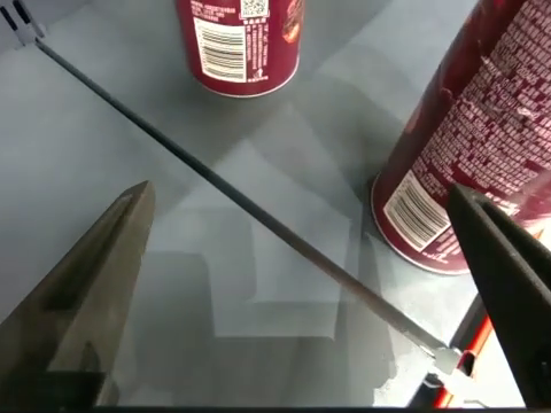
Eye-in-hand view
Distance, the spot at (168, 173) to the spot at (486, 236) (cm)? Just the number.
=> 14.6
How much farther from the camera is the spot at (225, 56) than the spot at (505, 99) (cm)? Just the number.
=> 9.4
dist the spot at (219, 302) to the spot at (505, 99) (cm)? Just the number.
=> 12.8
Which one's further back, the spot at (219, 302) or the spot at (178, 185)?
=> spot at (178, 185)
Depth to the spot at (168, 173), please. In cm, please. Just the number.
=> 19.4
